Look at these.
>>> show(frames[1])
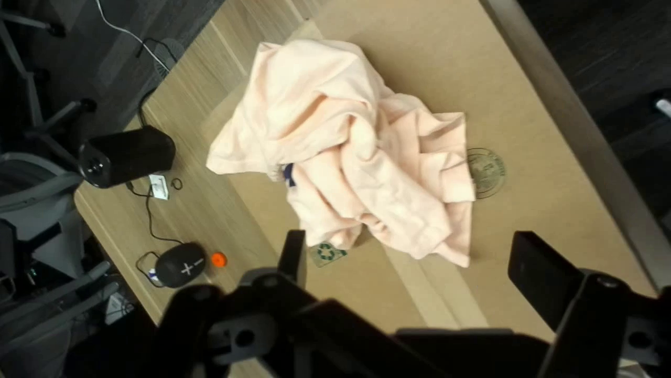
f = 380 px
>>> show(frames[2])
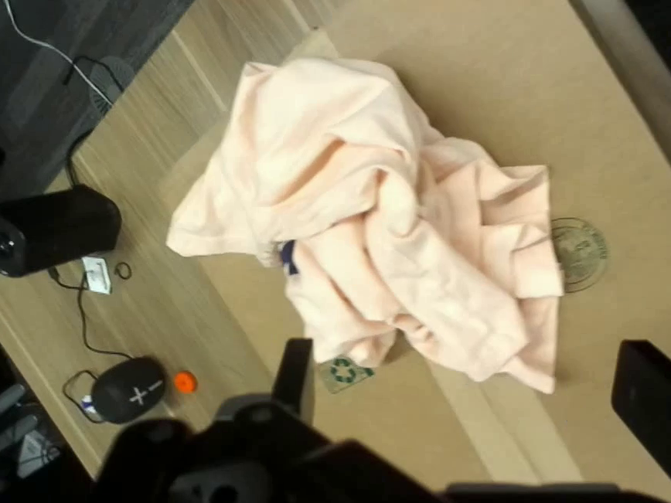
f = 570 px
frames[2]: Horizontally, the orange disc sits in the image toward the left.
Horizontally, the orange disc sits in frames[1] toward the left.
